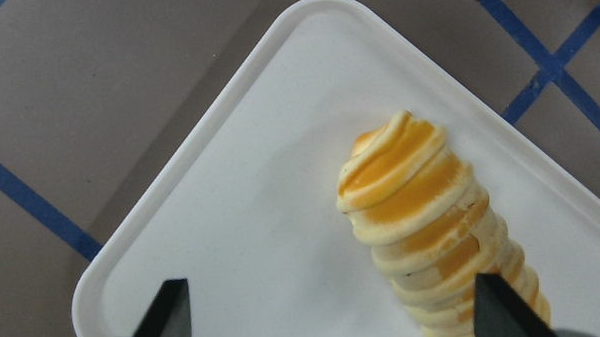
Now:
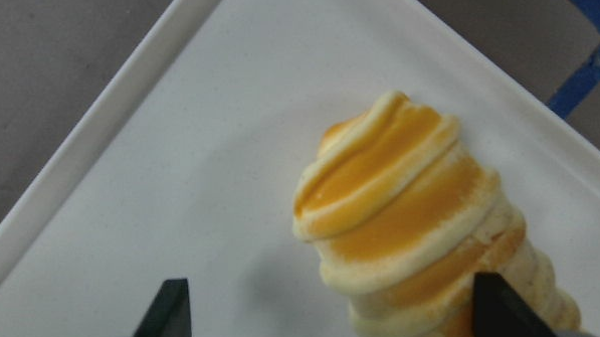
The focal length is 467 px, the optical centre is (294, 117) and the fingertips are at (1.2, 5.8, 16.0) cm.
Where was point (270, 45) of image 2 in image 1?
[315, 78]
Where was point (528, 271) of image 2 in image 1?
[490, 227]
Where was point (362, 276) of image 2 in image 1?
[386, 232]
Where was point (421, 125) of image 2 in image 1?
[422, 133]
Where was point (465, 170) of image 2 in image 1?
[451, 163]
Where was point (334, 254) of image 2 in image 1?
[366, 219]
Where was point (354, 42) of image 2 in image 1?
[372, 75]
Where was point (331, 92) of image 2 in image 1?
[357, 109]
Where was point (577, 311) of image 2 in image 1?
[522, 252]
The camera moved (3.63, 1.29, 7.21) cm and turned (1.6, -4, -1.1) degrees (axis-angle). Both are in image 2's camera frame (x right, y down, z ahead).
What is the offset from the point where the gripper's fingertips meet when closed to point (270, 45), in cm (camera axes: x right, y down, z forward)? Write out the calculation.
In image 1: (315, 78)
Lens distortion: small
Without the rotation = (315, 78) rotated by (-1.6, 4, 1.1) degrees = (348, 92)
Parallax in x = 348 - 270 = 78 px
Pixels from centre = 348 - 294 = 54 px
Depth = (focal length · move right - pixels from centre · move ahead) / parallax = (467 · 3.63 - 54 · 7.21) / 78 = (1695.21 - 389.34) / 78 = 1305.87 / 78 = 16.7 cm
Right of the camera = (x - centre x) · depth / focal length = (270 - 294) · 16.7 / 467 = -0.9 cm
Down from the camera = (y - centre y) · depth / focal length = (45 - 117) · 16.7 / 467 = -2.6 cm
From the fingertips = (right, down, depth) - fingertips = (-0.9, -2.6, 16.7) - (1.2, 5.8, 16.0) = (-2.1, -8.4, 0.7) cm
If I closed now, would that point be between the fingertips? no
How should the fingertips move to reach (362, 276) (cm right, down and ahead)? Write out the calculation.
In image 1: (386, 232)
Lens distortion: small
Without the rotation = (386, 232) rotated by (-1.6, 4, 1.1) degrees = (419, 250)
Parallax in x = 419 - 362 = 57 px
Pixels from centre = 419 - 294 = 125 px
Depth = (focal length · move right - pixels from centre · move ahead) / parallax = (467 · 3.63 - 125 · 7.21) / 57 = (1695.21 - 901.25) / 57 = 793.96 / 57 = 13.9 cm
Right of the camera = (x - centre x) · depth / focal length = (362 - 294) · 13.9 / 467 = 2.0 cm
Down from the camera = (y - centre y) · depth / focal length = (276 - 117) · 13.9 / 467 = 4.7 cm
From the fingertips = (right, down, depth) - fingertips = (2.0, 4.7, 13.9) - (1.2, 5.8, 16.0) = (0.8, -1.1, -2.1) cm
If I closed now, would that point be between the fingertips? maybe
